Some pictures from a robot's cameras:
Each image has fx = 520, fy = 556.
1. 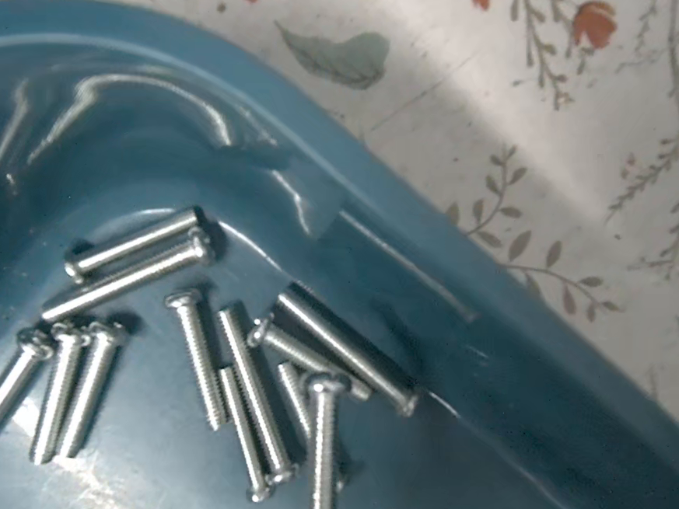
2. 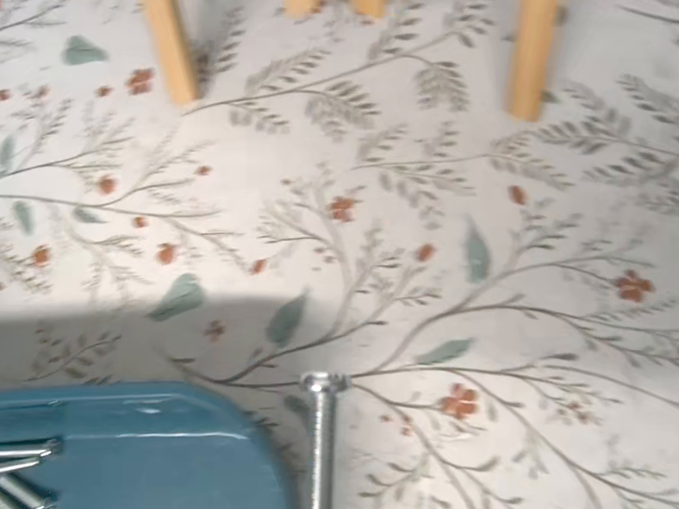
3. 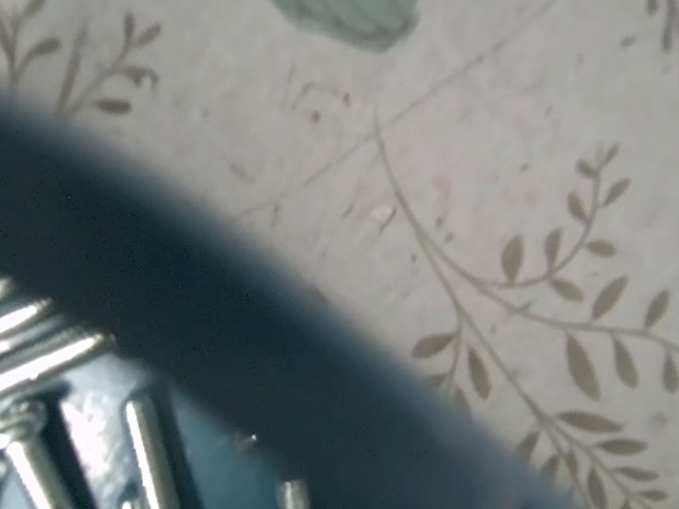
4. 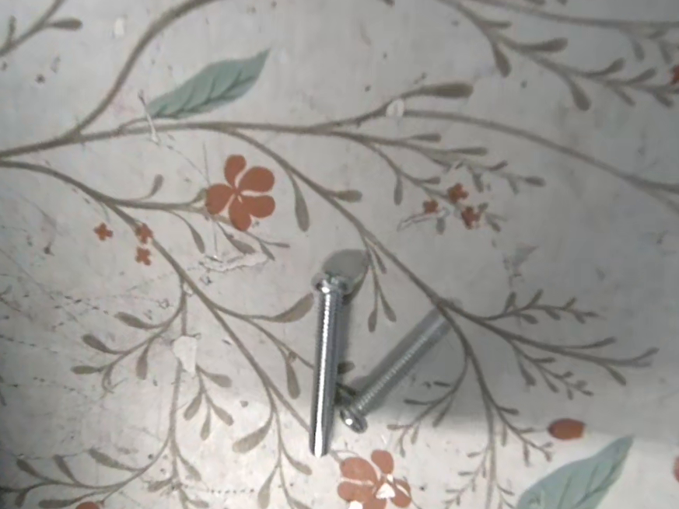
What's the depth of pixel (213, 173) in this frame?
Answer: 124mm
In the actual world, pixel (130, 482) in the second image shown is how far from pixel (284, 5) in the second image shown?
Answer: 254mm
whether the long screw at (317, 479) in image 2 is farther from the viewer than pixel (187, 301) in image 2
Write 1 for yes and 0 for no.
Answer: 0
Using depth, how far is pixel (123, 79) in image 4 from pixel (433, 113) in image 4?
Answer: 70mm
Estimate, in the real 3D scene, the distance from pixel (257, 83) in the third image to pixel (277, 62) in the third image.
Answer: 4mm
